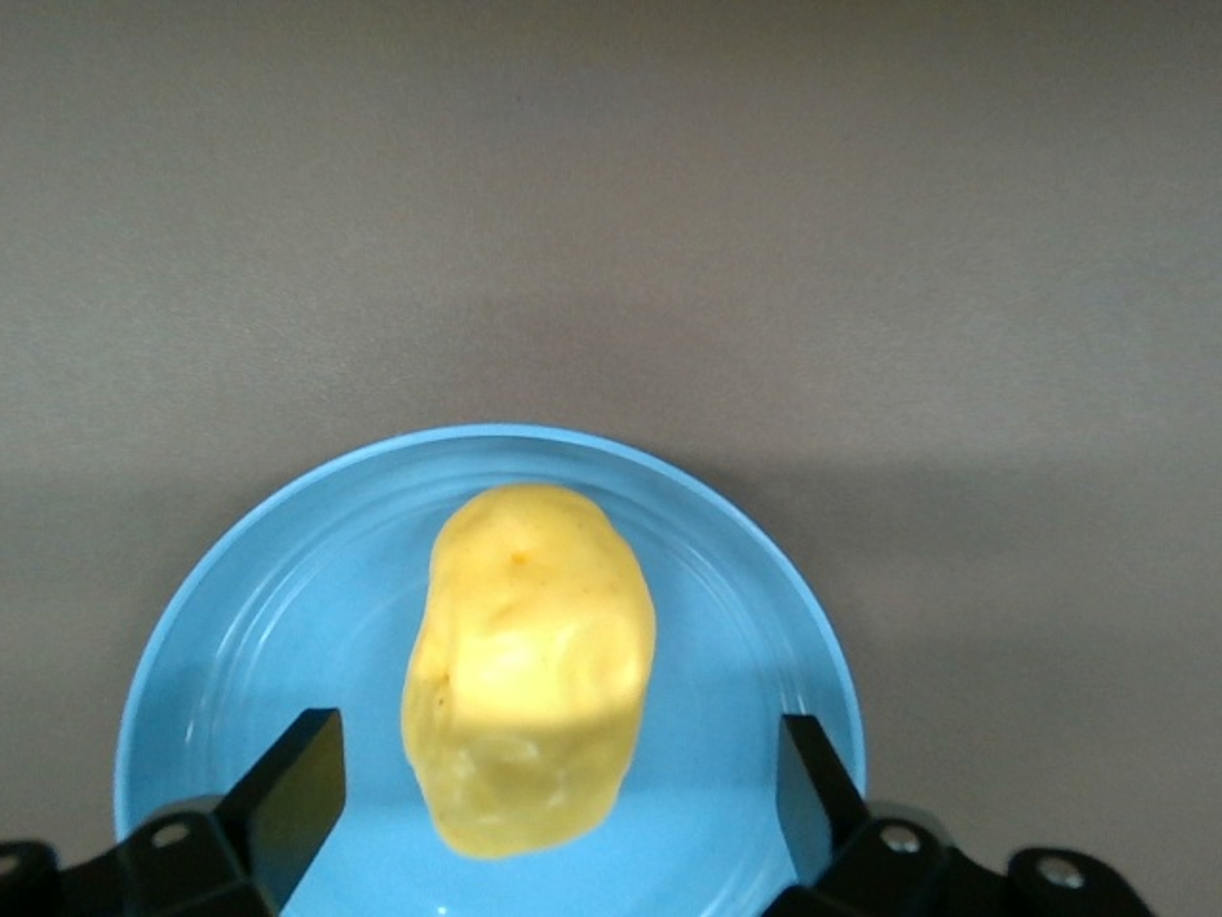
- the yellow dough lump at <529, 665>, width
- 5.7 centimetres.
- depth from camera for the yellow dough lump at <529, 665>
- 16.7 centimetres.
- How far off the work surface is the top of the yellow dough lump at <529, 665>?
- 5.4 centimetres.
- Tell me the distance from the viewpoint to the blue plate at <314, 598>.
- 20.7 centimetres.
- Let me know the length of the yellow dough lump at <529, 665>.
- 9.0 centimetres.
